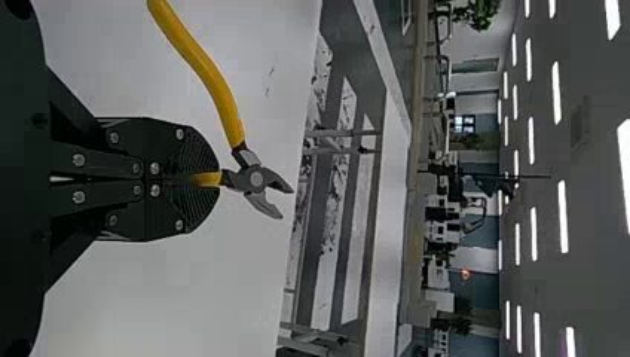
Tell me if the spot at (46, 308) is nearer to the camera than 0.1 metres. Nope
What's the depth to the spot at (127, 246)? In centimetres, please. 30.0 centimetres
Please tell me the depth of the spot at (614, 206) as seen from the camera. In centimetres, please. 382.0 centimetres
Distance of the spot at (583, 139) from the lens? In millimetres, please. 4796 millimetres
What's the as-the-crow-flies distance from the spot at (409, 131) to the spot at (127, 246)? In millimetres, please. 6530 millimetres
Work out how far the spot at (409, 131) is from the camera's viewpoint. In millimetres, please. 6451 millimetres
